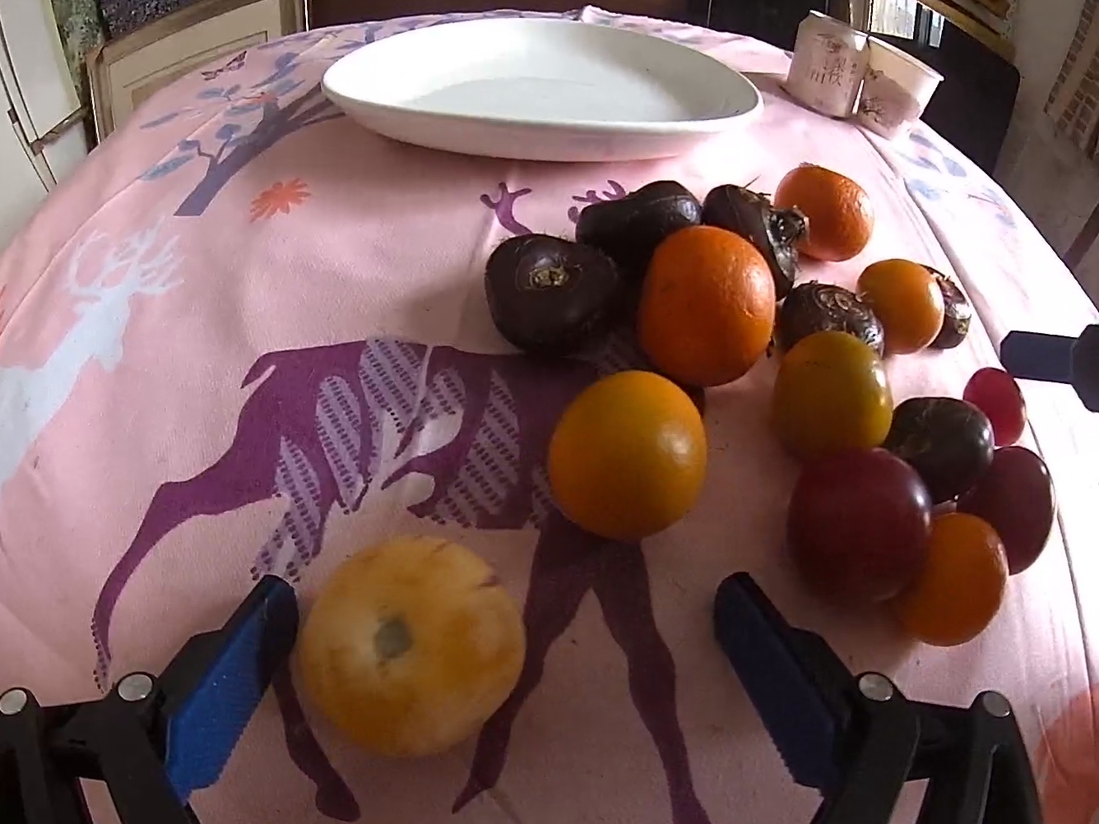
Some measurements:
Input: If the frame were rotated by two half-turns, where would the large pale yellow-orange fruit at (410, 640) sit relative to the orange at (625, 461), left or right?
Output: Left.
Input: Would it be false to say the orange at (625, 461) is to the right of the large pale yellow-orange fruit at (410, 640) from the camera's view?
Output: No.
